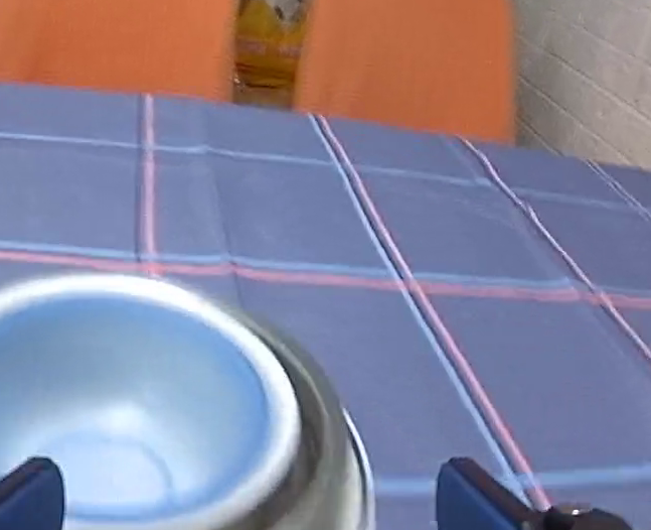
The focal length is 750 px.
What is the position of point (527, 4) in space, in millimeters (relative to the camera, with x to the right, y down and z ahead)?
(418, -531, 1435)

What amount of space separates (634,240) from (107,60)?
74.3 centimetres

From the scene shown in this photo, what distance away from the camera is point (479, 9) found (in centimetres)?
117.1

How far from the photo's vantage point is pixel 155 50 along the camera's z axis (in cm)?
101.0

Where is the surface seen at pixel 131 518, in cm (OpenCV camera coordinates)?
(-5.0, 6.6, 18.4)

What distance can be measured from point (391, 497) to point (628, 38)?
1.056 metres

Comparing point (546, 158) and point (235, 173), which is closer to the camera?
point (235, 173)

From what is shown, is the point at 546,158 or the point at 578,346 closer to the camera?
the point at 578,346

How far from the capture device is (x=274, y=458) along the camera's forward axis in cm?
21.4

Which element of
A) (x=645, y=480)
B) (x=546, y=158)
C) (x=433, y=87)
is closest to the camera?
(x=645, y=480)

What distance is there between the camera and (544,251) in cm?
54.9

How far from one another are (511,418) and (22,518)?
29.2 cm

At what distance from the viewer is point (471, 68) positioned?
118.1cm

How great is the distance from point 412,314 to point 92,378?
214 mm

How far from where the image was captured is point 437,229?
541 millimetres

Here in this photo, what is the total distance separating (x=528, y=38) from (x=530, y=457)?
49.18 inches

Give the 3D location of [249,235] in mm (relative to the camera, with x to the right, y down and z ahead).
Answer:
(-47, -19, 466)

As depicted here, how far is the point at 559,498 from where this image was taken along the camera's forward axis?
320mm

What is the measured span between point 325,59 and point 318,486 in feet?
3.170

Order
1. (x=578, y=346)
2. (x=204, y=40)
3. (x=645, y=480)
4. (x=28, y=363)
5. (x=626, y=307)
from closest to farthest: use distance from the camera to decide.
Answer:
(x=28, y=363)
(x=645, y=480)
(x=578, y=346)
(x=626, y=307)
(x=204, y=40)

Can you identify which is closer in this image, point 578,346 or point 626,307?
point 578,346

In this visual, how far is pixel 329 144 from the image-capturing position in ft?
2.090

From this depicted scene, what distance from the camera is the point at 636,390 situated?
41.0 centimetres
